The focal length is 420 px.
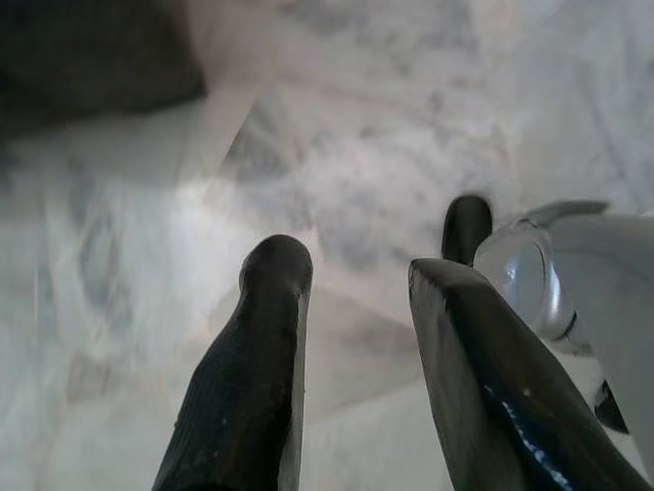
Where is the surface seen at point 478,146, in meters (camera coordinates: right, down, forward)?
(0.217, -0.142, 0.608)

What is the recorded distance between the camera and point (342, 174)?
0.631 meters

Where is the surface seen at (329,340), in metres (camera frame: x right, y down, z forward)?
(0.000, 0.148, 0.647)

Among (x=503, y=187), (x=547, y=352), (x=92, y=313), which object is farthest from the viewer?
(x=92, y=313)

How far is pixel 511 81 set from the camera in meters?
0.600

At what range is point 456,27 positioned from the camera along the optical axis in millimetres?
605

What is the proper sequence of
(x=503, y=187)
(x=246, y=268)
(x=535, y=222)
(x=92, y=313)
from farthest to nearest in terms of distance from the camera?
1. (x=92, y=313)
2. (x=503, y=187)
3. (x=535, y=222)
4. (x=246, y=268)

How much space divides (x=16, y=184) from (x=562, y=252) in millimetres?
854

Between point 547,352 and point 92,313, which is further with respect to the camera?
point 92,313

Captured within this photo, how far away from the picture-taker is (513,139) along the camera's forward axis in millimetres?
603

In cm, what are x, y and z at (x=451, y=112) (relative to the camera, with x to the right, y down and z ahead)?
(17.8, -19.3, 61.0)

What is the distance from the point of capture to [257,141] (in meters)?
0.645

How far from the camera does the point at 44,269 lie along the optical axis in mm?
710

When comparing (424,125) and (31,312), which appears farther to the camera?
(31,312)

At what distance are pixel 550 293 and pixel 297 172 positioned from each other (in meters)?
0.445

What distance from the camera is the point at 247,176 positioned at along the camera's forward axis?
650 millimetres

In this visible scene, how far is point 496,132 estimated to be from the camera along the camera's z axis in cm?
60.5

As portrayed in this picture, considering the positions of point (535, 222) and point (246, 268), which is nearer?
point (246, 268)

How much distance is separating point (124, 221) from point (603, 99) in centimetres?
75.4

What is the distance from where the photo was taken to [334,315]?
644mm

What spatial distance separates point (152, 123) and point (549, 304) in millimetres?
645

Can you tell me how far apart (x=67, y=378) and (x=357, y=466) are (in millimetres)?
509

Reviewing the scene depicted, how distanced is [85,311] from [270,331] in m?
0.759
